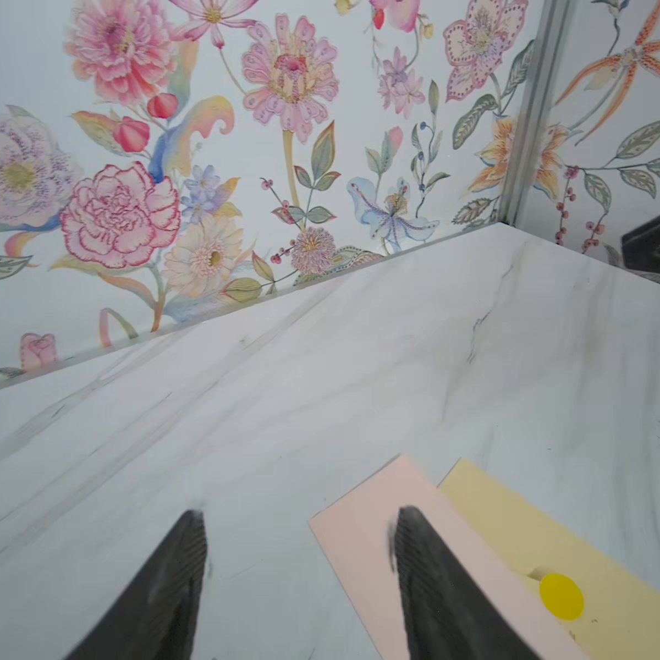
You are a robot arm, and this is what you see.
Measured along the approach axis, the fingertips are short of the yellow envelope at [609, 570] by 104 mm.
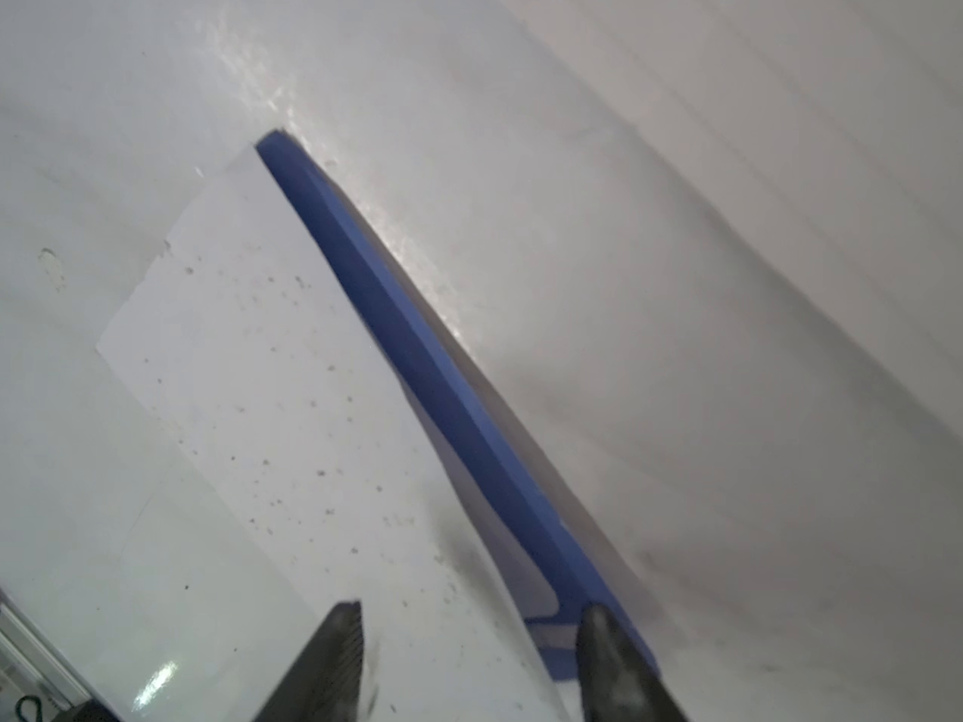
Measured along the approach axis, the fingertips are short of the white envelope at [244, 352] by 42 mm.
